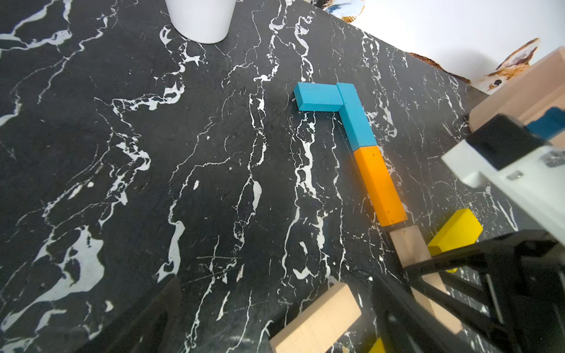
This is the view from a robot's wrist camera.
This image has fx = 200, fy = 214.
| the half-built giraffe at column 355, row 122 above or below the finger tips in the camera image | Above. |
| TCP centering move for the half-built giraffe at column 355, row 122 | 10 cm right / 3 cm up. |
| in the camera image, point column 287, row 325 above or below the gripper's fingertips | Below. |
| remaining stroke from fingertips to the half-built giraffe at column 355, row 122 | 18 cm. |
